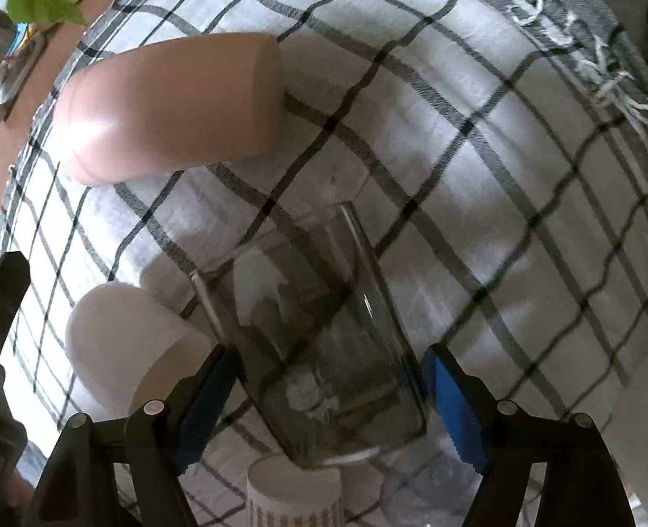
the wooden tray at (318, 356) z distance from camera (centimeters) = not visible
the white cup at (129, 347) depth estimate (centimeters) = 9.8
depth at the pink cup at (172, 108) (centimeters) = 9.2
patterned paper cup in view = YES
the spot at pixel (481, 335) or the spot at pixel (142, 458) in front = spot at pixel (142, 458)
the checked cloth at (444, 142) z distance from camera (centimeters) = 13.0
